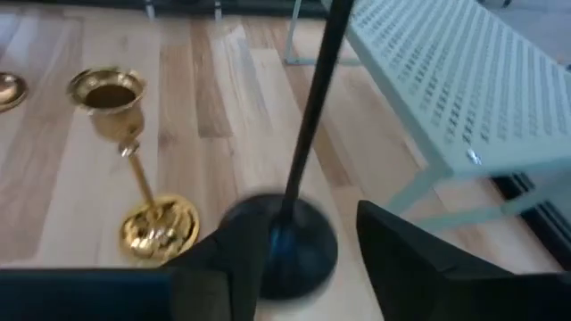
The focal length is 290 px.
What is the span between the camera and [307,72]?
443mm

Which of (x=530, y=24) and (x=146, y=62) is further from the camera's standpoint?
(x=530, y=24)

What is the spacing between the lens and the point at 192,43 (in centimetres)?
43.6

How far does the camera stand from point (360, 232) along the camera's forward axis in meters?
0.100

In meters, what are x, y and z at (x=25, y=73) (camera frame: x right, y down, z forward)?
(-0.305, -0.104, 0.339)

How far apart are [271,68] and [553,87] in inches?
12.68

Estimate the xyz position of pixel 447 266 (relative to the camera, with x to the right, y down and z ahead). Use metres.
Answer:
(0.034, 0.022, 0.060)

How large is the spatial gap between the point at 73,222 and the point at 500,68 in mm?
403

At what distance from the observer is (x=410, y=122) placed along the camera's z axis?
0.199 m

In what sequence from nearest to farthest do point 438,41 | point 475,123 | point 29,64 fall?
point 475,123 < point 438,41 < point 29,64

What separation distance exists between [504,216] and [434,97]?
0.722ft

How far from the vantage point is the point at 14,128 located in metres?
0.291

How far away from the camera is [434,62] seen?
0.815ft

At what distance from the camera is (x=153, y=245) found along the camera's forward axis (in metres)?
0.236

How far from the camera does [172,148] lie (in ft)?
1.020

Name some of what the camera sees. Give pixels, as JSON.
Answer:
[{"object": "matte black holder", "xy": [303, 144]}]

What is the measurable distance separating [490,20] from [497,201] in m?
0.214

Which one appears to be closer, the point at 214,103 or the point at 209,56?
the point at 214,103
